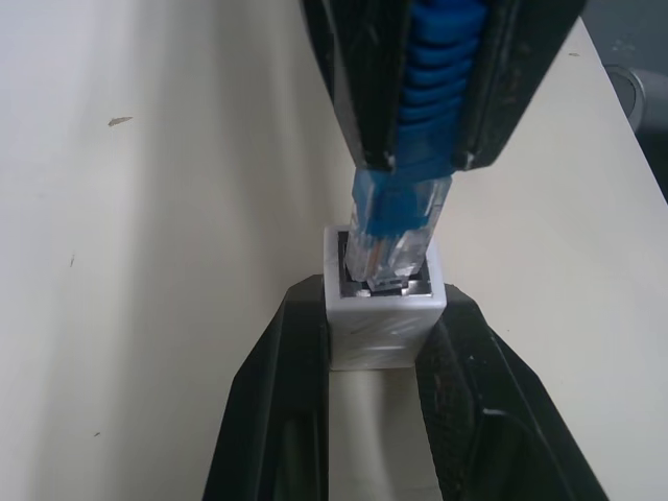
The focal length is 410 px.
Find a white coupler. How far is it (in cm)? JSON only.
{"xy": [382, 313], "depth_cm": 7.2}
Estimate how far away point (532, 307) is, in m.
0.107
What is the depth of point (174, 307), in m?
0.100
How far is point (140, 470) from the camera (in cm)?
8.5
